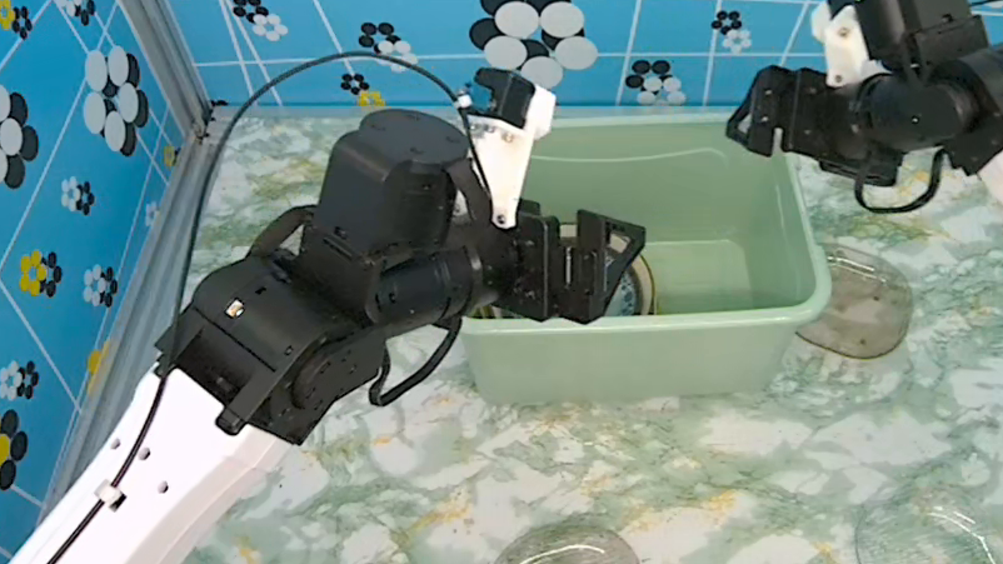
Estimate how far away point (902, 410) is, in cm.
96.1
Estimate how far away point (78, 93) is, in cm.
100.7
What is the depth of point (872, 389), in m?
0.973
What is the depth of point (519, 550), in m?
0.867
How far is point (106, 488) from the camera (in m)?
0.408
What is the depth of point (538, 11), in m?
1.156
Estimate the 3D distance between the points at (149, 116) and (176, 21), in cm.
12.6
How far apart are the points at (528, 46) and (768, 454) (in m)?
0.588
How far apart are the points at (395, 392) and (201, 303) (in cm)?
13.9
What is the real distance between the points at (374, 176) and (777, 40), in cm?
86.1
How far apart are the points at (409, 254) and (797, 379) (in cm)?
61.7
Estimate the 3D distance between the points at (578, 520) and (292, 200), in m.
0.530
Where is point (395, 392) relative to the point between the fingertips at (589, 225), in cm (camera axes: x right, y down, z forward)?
-11.5, 9.4, -10.7
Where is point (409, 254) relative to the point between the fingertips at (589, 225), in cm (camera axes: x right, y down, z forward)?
-9.5, 0.9, -17.0
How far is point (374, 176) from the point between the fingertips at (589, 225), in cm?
23.6
